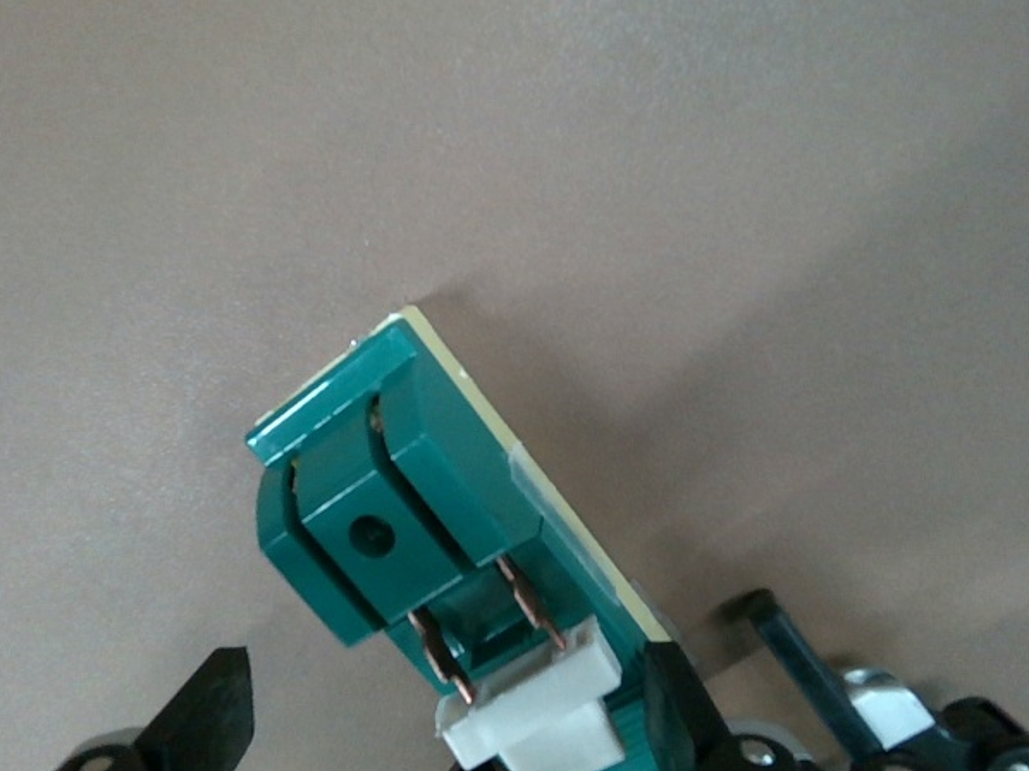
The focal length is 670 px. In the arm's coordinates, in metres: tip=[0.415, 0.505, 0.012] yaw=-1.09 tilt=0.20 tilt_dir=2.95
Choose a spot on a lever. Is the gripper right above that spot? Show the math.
Lever: pixel (537, 730)
Spot straight below the gripper: (447, 656)
Gap right in the picture ≈ 0.024 m
Gap up in the picture ≈ 0.005 m, ignoring height (the point only appears below the landing spot because of the viewpoint)
Picture right, in the arm's axes = (cos(yaw), sin(yaw)) = (cos(-1.09), sin(-1.09)) = (0.462, -0.887)
Picture up, in the arm's axes = (-sin(yaw), cos(yaw)) = (0.887, 0.462)
Move = gap right × picture right + gap up × picture up = 0.024 × (0.462, -0.887) + 0.005 × (0.887, 0.462) = (0.016, -0.019) m
Goal = tip + move = (0.415, 0.505) + (0.016, -0.019) = (0.431, 0.486) m
Distance to move = √(0.016² + (-0.019)²) = 0.025 m
Lined up (within 0.02 m)? 0.025 ≥ 0.02, so no
